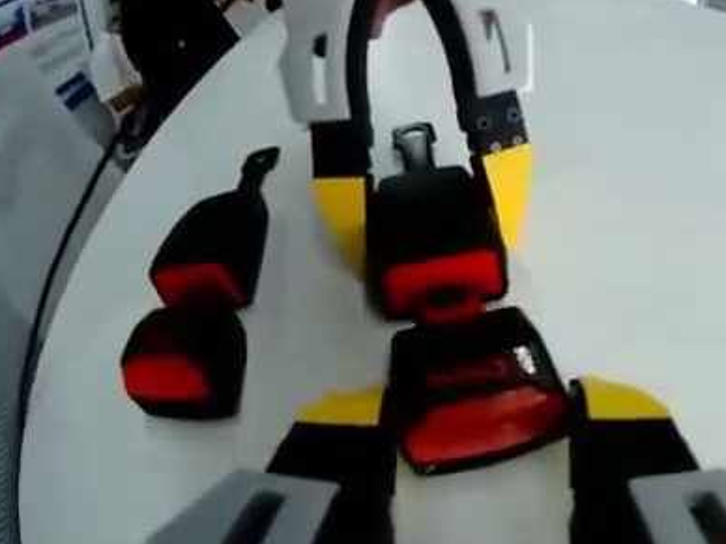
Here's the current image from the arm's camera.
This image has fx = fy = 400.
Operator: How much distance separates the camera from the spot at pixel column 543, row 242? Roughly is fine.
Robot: 17 cm.
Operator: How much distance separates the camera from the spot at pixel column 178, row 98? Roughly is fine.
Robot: 99 cm.
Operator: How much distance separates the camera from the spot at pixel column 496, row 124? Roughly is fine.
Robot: 14 cm.
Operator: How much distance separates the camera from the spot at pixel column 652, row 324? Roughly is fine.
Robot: 12 cm.
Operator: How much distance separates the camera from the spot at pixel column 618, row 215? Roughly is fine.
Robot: 17 cm.
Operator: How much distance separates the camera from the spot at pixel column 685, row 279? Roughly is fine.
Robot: 13 cm.
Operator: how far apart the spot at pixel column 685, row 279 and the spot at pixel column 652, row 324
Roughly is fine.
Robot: 3 cm.
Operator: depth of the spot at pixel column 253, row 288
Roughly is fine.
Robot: 19 cm.
